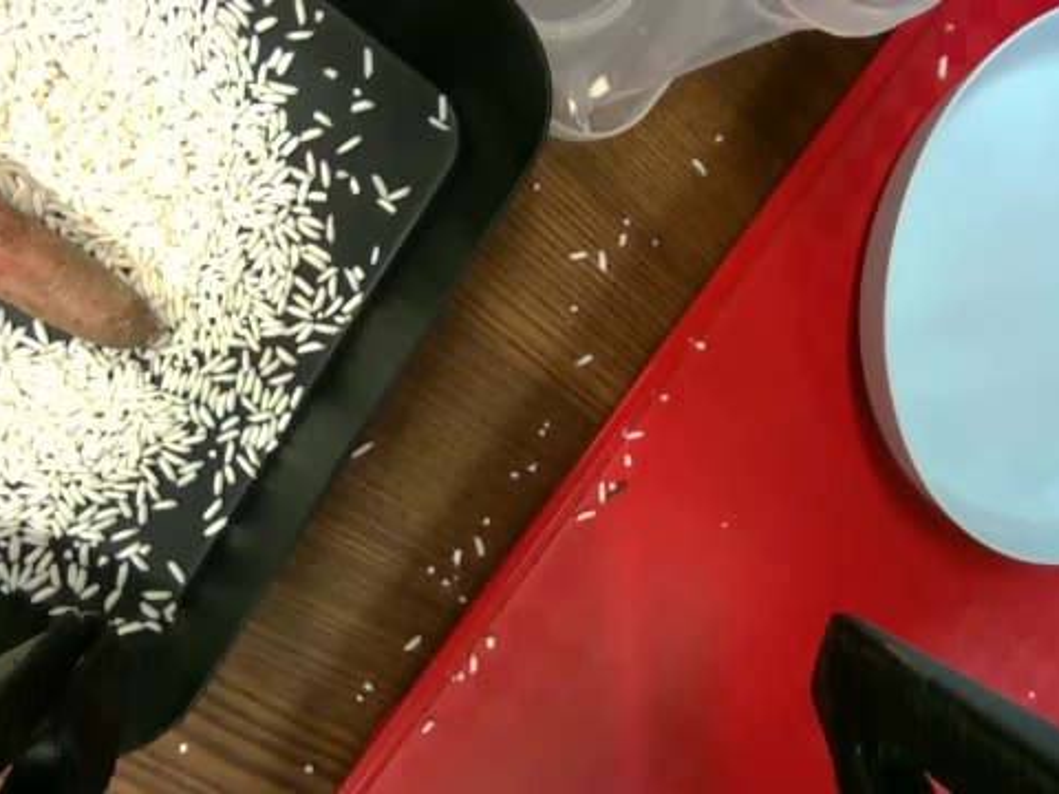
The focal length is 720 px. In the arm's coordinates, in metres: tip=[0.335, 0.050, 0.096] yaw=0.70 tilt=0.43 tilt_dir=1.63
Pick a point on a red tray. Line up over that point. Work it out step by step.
Red tray: at (656, 605)
Where the gripper would land: (365, 477)
Offset right in the image ≈ 0.091 m
Offset up in the image ≈ -0.046 m
Image right, in the arm's axes = (cos(yaw), sin(yaw)) = (cos(0.70), sin(0.70)) = (0.765, 0.644)
Image up, in the arm's axes = (-sin(yaw), cos(yaw)) = (-0.644, 0.765)
Move = offset right × image right + offset up × image up = 0.091 × (0.765, 0.644) + (-0.046) × (-0.644, 0.765) = (0.099, 0.023) m
Goal = tip + move = (0.335, 0.050) + (0.099, 0.023) = (0.434, 0.073) m
Distance to move = √(0.099² + 0.023²) = 0.102 m
Lined up before moving (within 0.02 m)? 0.102 ≥ 0.02, so no
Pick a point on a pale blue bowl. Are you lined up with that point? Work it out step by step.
Pale blue bowl: at (1024, 254)
Where the gripper would land: (365, 477)
Offset right in the image ≈ 0.228 m
Offset up in the image ≈ 0.068 m
Image right, in the arm's axes = (cos(yaw), sin(yaw)) = (cos(0.70), sin(0.70)) = (0.765, 0.644)
Image up, in the arm's axes = (-sin(yaw), cos(yaw)) = (-0.644, 0.765)
Move = offset right × image right + offset up × image up = 0.228 × (0.765, 0.644) + 0.068 × (-0.644, 0.765) = (0.131, 0.199) m
Goal = tip + move = (0.335, 0.050) + (0.131, 0.199) = (0.466, 0.249) m
Distance to move = √(0.131² + 0.199²) = 0.238 m
Lined up (within 0.02 m)? 0.238 ≥ 0.02, so no
